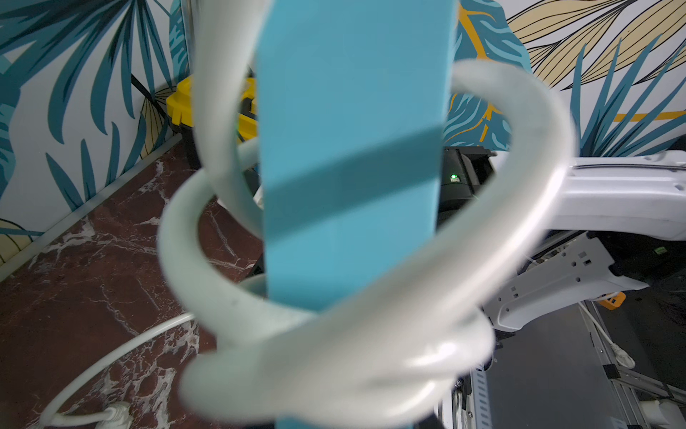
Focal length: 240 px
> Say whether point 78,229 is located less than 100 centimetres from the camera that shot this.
yes
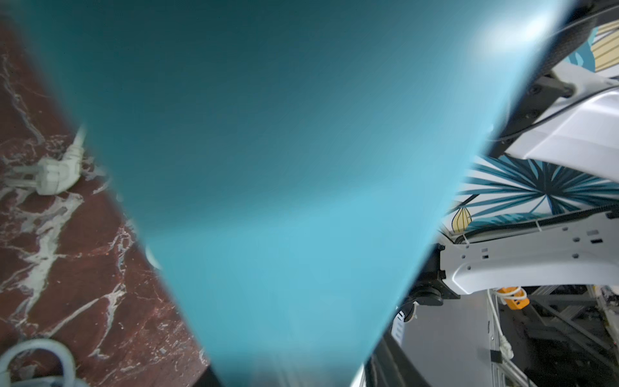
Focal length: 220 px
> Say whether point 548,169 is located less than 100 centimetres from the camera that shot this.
yes
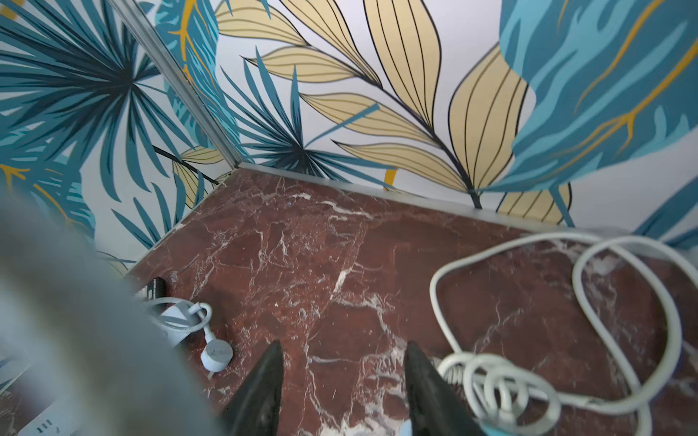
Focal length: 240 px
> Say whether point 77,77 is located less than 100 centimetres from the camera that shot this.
yes
